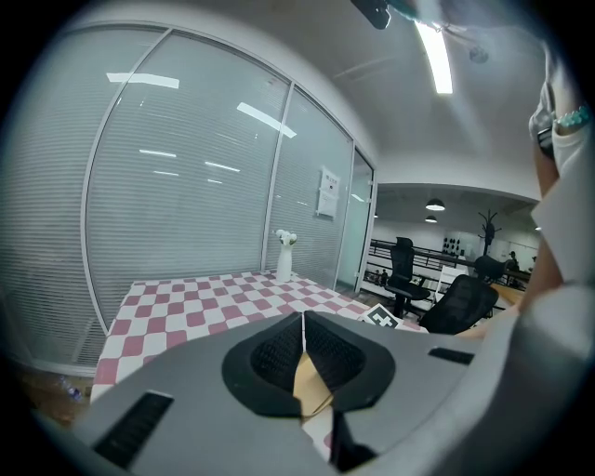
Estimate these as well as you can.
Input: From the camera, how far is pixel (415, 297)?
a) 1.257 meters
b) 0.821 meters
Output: a
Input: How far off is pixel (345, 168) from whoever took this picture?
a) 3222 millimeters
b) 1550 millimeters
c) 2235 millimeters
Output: b
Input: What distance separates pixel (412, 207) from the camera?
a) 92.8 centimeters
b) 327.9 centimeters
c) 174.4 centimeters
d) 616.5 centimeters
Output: b
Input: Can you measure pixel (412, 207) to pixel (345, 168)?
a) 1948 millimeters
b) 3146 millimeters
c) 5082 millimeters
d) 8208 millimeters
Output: b
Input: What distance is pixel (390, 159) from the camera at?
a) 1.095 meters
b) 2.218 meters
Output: b
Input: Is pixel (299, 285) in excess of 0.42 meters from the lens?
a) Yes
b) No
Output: a
